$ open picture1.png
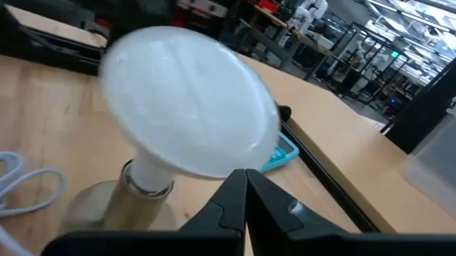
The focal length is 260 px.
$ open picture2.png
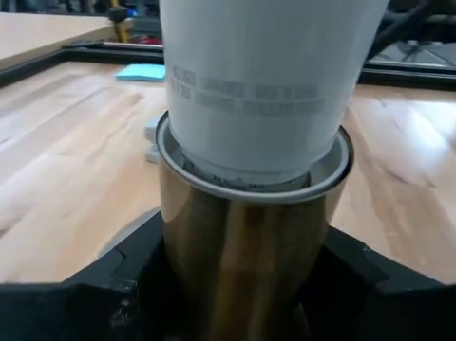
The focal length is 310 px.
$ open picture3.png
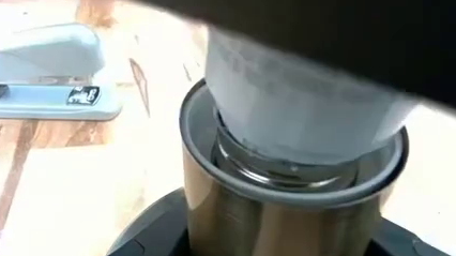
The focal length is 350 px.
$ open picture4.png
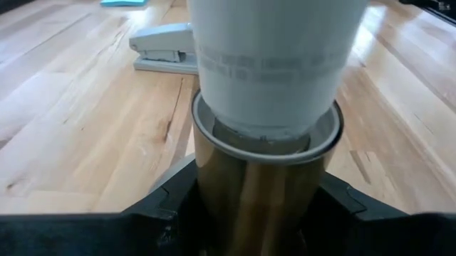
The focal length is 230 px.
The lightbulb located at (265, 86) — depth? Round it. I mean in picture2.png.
The lightbulb located at (265, 86) sits about 5 centimetres away.
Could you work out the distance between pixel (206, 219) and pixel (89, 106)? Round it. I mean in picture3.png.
They're about 17 centimetres apart.
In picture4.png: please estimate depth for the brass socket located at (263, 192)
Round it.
Its depth is about 6 centimetres.
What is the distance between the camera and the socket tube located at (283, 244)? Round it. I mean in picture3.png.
It's about 6 centimetres away.
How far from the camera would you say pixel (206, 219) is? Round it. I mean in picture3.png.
7 centimetres.
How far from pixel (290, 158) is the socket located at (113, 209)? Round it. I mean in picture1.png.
The distance is about 35 centimetres.
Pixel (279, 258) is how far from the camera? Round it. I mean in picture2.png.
Estimated at 7 centimetres.
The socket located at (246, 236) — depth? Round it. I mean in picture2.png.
I'd say 6 centimetres.
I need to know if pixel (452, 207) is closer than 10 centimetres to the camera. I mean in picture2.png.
No
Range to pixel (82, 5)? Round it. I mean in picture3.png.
Looks like 38 centimetres.
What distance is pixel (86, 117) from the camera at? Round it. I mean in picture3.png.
Depth: 22 centimetres.
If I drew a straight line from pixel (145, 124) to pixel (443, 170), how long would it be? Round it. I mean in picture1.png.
92 centimetres or so.
